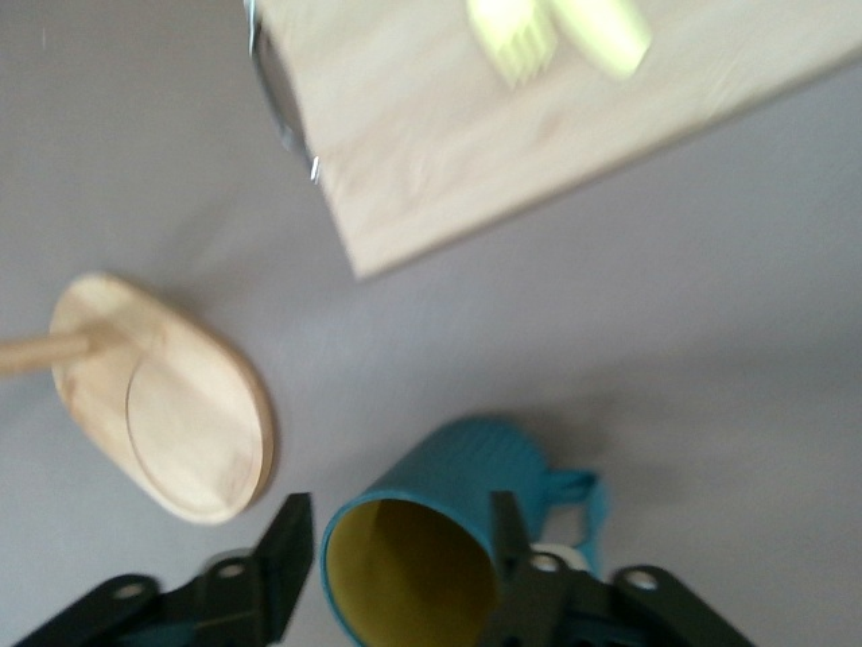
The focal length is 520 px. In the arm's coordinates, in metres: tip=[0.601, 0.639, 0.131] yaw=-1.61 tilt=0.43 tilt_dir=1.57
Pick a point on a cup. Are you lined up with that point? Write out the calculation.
Cup: at (408, 515)
Spot straight below the gripper: (511, 406)
Gap right in the picture ≈ -0.038 m
Gap up in the picture ≈ -0.047 m
Picture right, in the arm's axes = (cos(yaw), sin(yaw)) = (cos(-1.61), sin(-1.61)) = (-0.039, -0.999)
Picture up, in the arm's axes = (-sin(yaw), cos(yaw)) = (0.999, -0.039)
Move = gap right × picture right + gap up × picture up = -0.038 × (-0.039, -0.999) + (-0.047) × (0.999, -0.039) = (-0.045, 0.040) m
Target = tip + move = (0.601, 0.639) + (-0.045, 0.040) = (0.556, 0.679) m
Length of the move = √((-0.045)² + 0.040²) = 0.060 m
Lined up (within 0.02 m)? 0.060 ≥ 0.02, so no
